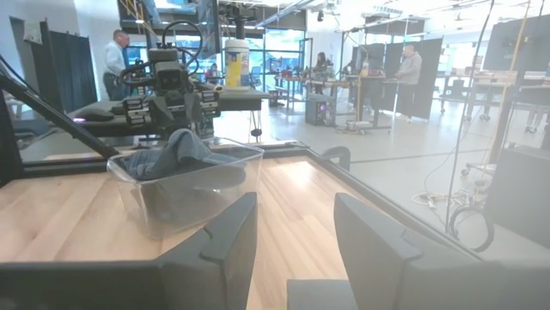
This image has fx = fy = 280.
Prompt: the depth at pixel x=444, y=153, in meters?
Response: around 3.76 meters

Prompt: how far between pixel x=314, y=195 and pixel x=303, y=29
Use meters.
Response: around 5.70 meters

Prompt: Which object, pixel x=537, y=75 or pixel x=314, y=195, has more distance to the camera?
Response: pixel x=537, y=75

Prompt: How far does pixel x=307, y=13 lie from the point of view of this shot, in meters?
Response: around 5.58 meters

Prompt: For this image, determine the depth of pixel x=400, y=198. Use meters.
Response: around 2.50 meters

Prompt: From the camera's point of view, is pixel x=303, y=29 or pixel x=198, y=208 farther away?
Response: pixel x=303, y=29

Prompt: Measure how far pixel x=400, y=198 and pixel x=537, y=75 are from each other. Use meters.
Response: around 1.42 meters

